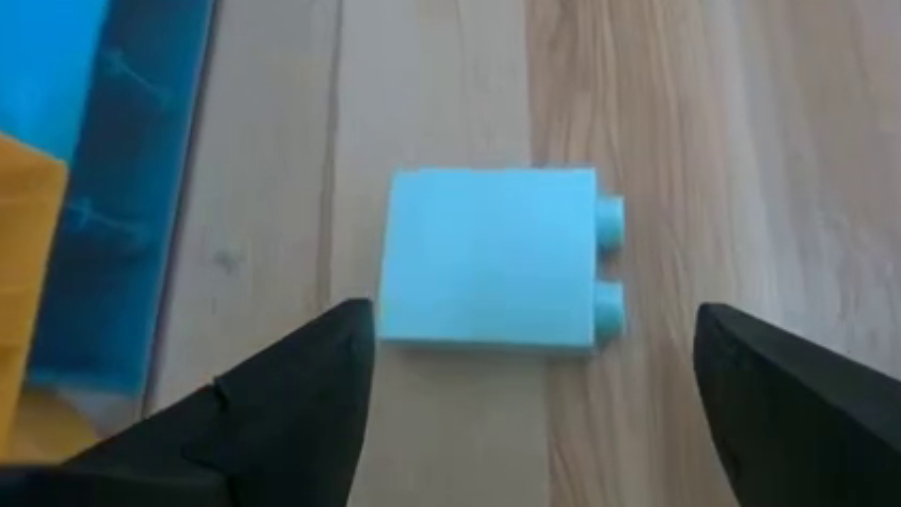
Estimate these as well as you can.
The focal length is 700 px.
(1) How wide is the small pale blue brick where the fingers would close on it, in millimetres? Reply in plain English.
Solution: Roughly 41 mm.
